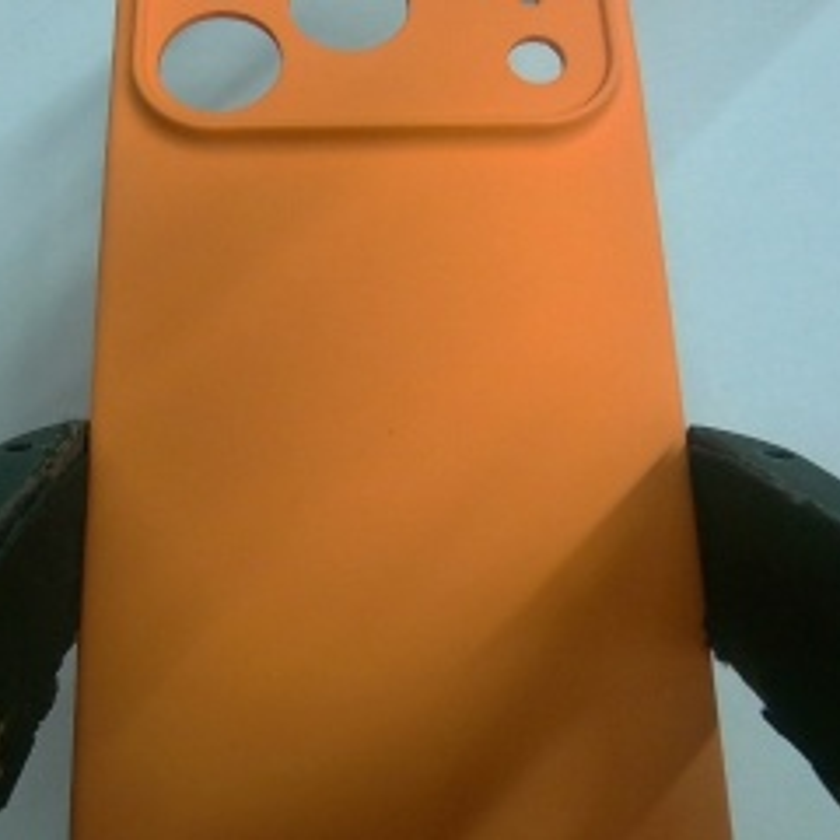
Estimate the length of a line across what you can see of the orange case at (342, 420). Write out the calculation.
Real size ≈ 6.7 cm
Endpoints: (96, 420), (680, 420)
Apparent size = 680 - 96 = 584 px
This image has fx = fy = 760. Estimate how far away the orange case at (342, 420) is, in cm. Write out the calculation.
Distance from the camera = focal length * real size / apparent size = 760 * 6.7 / 584 = 8.7 cm
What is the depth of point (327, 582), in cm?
8.3
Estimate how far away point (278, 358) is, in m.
0.09
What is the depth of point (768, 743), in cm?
13.6
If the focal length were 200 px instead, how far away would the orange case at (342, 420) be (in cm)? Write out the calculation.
Distance from the camera = focal length * real size / apparent size = 200 * 6.7 / 584 = 2.3 cm
